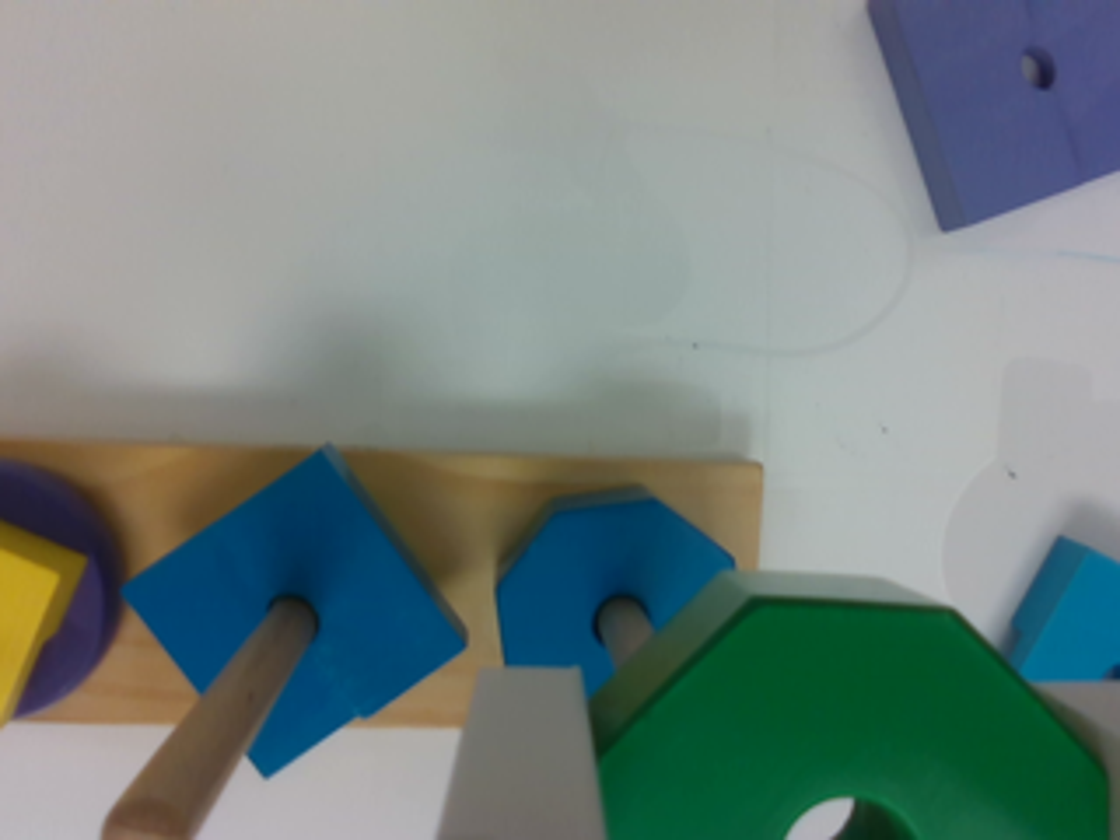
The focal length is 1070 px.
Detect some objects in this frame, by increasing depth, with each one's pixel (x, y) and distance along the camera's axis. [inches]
1. yellow block: [40, 579], 11.4 in
2. blue block: [313, 533], 11.5 in
3. blue block: [586, 551], 12.0 in
4. purple round block: [33, 498], 12.2 in
5. blue block: [1006, 106], 13.2 in
6. blue block: [1069, 621], 13.7 in

